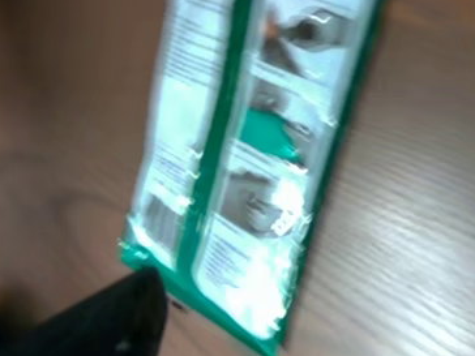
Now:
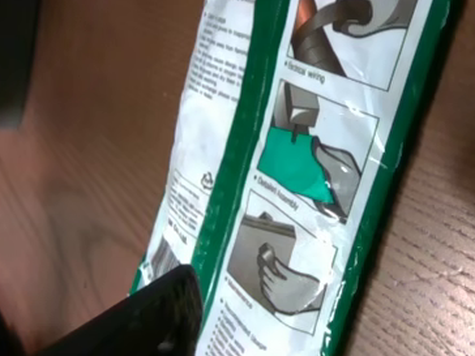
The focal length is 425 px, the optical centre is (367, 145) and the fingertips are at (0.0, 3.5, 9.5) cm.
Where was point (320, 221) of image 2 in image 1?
[288, 174]
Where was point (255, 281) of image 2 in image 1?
[241, 216]
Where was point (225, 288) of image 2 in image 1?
[218, 226]
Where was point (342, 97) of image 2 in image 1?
[302, 91]
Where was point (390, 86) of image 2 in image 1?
[336, 86]
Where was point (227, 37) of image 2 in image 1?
[203, 39]
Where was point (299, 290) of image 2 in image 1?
[276, 220]
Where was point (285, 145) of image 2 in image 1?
[258, 122]
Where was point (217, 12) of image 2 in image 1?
[191, 17]
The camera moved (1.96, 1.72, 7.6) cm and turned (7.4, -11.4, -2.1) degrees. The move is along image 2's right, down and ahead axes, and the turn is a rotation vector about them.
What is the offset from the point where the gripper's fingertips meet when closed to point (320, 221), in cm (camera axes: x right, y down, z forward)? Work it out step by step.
Match in image 1: (288, 174)
Lens distortion: small
Corrected for the turn = (288, 174) rotated by (-7.4, 11.4, 2.1) degrees = (371, 228)
Parallax in x = 371 - 320 = 51 px
Pixels from centre = 371 - 367 = 4 px
Depth = (focal length * move right - pixels from centre * move ahead) / parallax = (425 * 1.96 - 4 * 7.6) / 51 = (833 - 30.4) / 51 = 802.6 / 51 = 15.7 cm
Right of the camera = (x - centre x) * depth / focal length = (320 - 367) * 15.7 / 425 = -1.7 cm
Down from the camera = (y - centre y) * depth / focal length = (221 - 145) * 15.7 / 425 = 2.8 cm
Offset = (right, down, depth) - fingertips = (-1.7, 2.8, 15.7) - (0.0, 3.5, 9.5) = (-1.7, -0.7, 6.2) cm
Would the fingertips close on that exact spot? no
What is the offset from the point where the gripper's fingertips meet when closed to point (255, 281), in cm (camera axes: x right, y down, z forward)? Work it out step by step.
Match in image 1: (241, 216)
Lens distortion: small
Corrected for the turn = (241, 216) rotated by (-7.4, 11.4, 2.1) degrees = (323, 267)
Parallax in x = 323 - 255 = 68 px
Pixels from centre = 323 - 367 = -44 px
Depth = (focal length * move right - pixels from centre * move ahead) / parallax = (425 * 1.96 - (-44) * 7.6) / 68 = (833 - (-334.4)) / 68 = 1167.4 / 68 = 17.2 cm
Right of the camera = (x - centre x) * depth / focal length = (255 - 367) * 17.2 / 425 = -4.5 cm
Down from the camera = (y - centre y) * depth / focal length = (281 - 145) * 17.2 / 425 = 5.5 cm
Offset = (right, down, depth) - fingertips = (-4.5, 5.5, 17.2) - (0.0, 3.5, 9.5) = (-4.5, 2.0, 7.7) cm
Would the fingertips close on that exact spot? no
